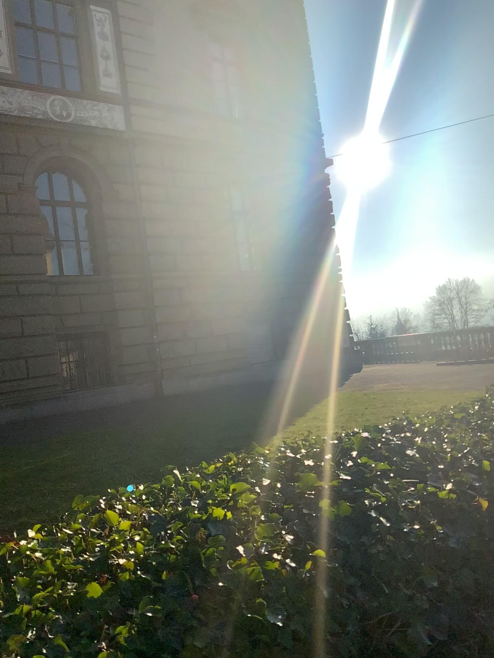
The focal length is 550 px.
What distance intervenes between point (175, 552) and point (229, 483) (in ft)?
1.57

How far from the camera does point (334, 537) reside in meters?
1.36

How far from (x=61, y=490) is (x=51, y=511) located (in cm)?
49

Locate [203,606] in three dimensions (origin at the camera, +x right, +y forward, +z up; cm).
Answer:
(-8, 106, -56)

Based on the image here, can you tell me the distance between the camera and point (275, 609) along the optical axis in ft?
3.60

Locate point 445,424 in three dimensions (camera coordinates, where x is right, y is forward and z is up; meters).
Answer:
(0.78, 2.14, -0.40)

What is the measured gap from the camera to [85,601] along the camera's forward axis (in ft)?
3.39

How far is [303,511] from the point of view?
147cm

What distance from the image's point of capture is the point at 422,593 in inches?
48.2

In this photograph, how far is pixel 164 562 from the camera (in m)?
1.17

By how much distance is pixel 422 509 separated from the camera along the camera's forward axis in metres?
1.48

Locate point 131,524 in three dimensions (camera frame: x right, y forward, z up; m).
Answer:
(-0.29, 1.39, -0.52)

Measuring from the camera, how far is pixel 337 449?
1.94m

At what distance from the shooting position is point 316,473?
1.70 meters

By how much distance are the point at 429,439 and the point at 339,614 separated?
0.97 m
